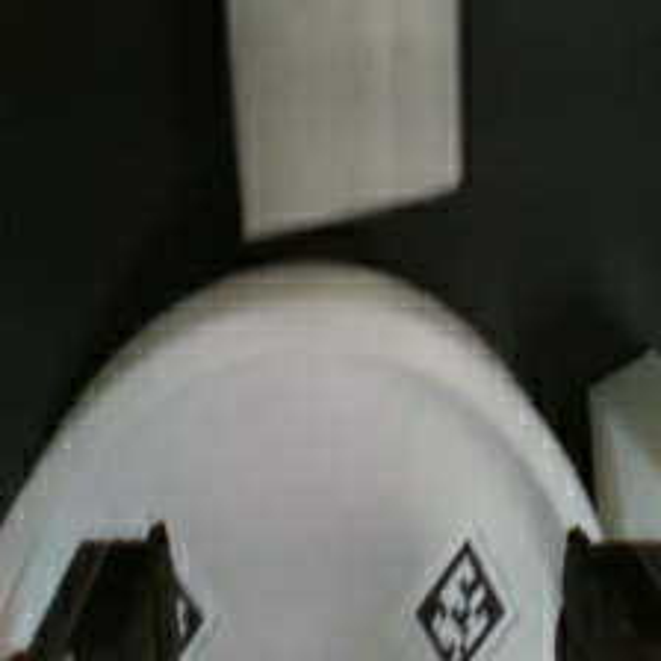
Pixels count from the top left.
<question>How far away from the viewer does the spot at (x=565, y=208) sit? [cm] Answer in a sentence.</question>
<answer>It's about 12.7 cm away.</answer>
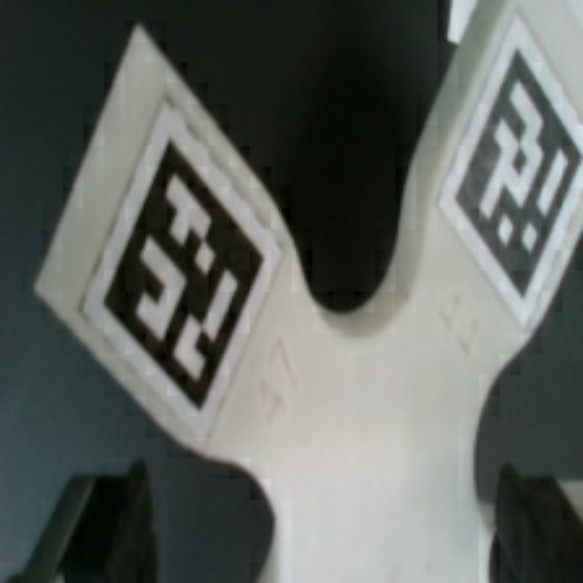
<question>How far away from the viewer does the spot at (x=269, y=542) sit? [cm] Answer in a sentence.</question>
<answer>It's about 12.5 cm away.</answer>
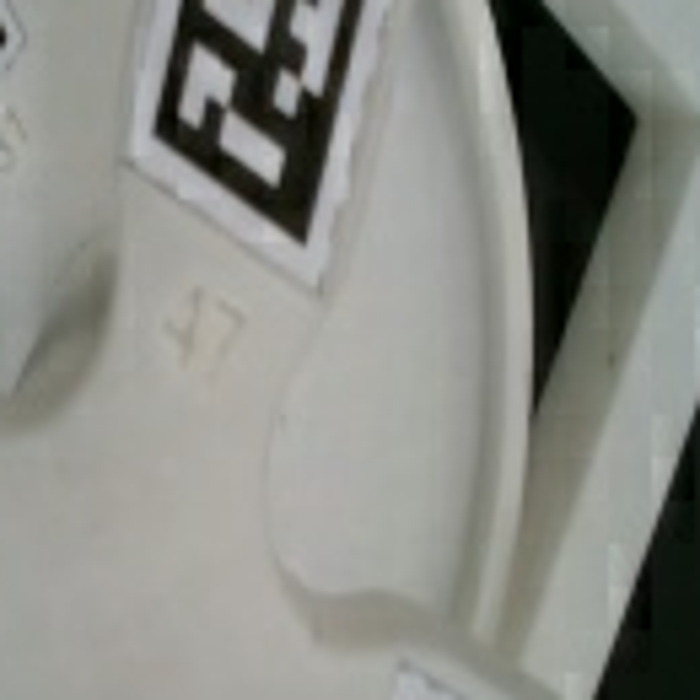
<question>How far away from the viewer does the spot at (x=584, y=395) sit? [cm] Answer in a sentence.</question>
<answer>It's about 22.5 cm away.</answer>
